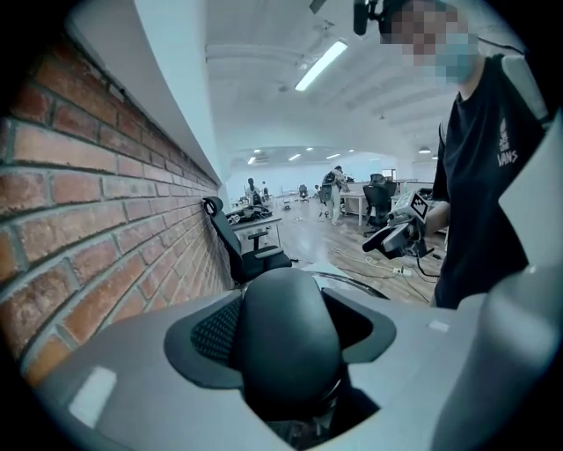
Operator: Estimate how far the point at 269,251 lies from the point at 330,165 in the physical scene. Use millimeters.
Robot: 5439 millimeters
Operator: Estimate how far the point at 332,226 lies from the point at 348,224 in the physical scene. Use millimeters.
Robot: 446 millimeters
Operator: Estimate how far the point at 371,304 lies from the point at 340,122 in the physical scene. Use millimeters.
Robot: 4408 millimeters
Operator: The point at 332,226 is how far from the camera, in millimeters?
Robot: 3123 millimeters
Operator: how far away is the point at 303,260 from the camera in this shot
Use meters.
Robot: 2.032 meters
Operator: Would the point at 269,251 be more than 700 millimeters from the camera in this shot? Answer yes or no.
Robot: yes
